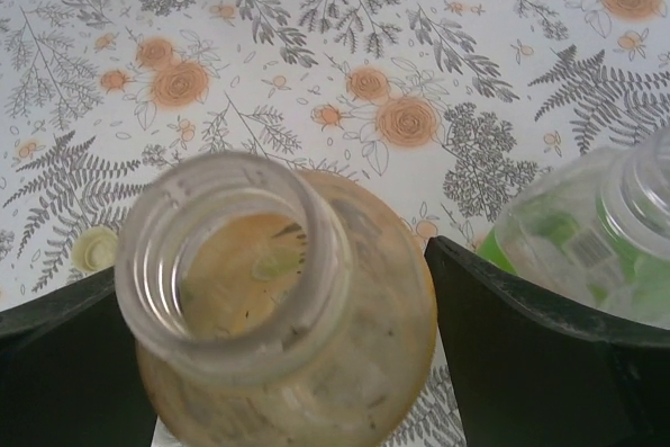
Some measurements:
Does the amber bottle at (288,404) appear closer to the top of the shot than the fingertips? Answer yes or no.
no
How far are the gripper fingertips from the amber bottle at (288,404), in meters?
0.067
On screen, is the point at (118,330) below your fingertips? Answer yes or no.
yes
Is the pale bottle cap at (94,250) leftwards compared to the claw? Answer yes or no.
yes
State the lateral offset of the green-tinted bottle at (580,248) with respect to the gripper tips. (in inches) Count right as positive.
3.3
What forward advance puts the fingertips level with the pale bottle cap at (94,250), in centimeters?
7.1
